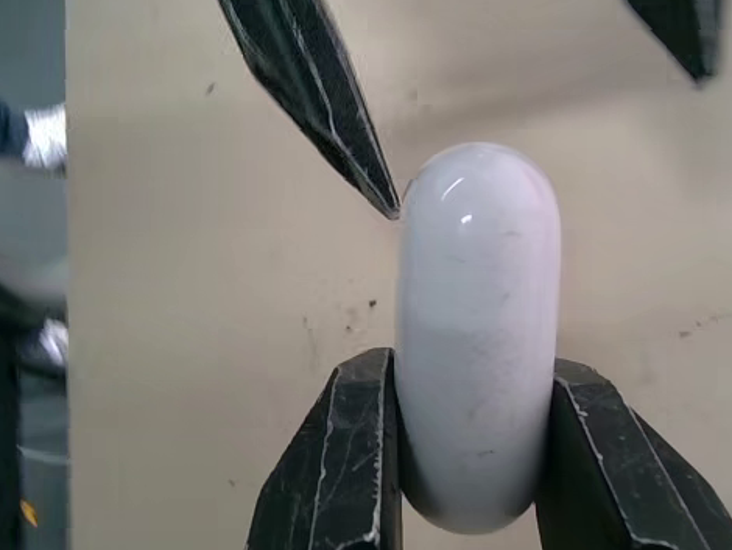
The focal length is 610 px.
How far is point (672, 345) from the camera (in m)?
0.148
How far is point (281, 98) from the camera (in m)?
0.097
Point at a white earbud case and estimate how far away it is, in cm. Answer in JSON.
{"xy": [475, 329], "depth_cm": 7.2}
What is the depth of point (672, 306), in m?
0.151
